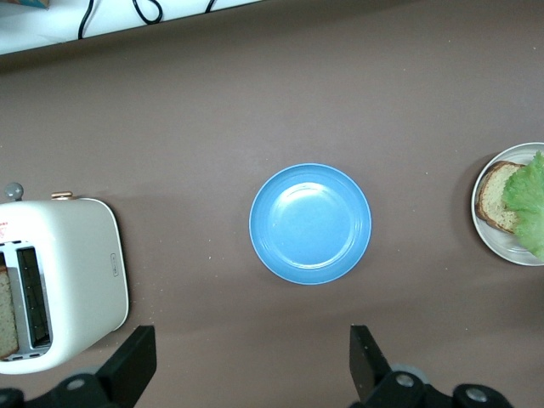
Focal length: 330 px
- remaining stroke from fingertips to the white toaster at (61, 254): 25.5cm
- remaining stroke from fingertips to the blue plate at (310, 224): 39.0cm
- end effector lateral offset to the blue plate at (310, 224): right 7.0cm
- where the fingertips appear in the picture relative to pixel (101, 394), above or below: above
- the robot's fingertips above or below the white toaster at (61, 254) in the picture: below
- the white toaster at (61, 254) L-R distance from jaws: left 26.5cm
